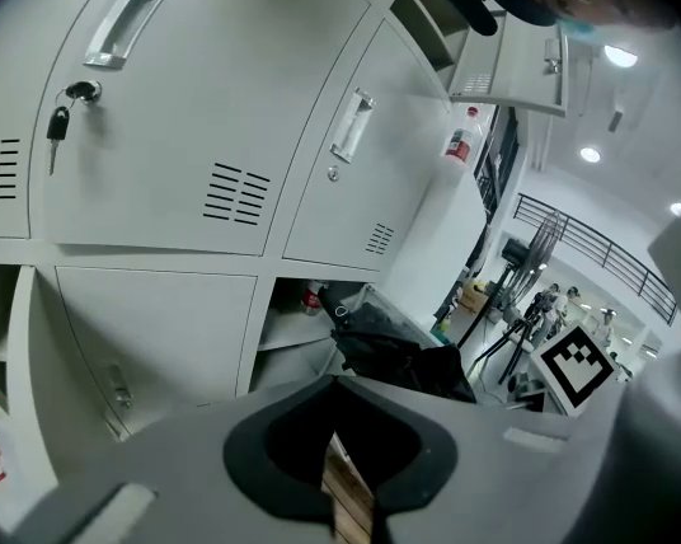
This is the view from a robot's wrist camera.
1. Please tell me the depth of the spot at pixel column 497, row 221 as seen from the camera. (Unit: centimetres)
385.8 cm.
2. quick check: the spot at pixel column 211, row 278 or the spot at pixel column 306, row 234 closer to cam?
The spot at pixel column 211, row 278.
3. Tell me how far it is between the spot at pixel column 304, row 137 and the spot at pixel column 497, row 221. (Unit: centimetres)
536.0 cm.
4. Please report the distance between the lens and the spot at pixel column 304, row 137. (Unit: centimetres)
20.6 cm.
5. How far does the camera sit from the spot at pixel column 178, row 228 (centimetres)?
16.2 cm.
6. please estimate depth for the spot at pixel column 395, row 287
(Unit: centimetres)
49.0 cm.
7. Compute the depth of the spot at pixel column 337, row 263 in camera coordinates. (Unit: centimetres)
34.8 cm.
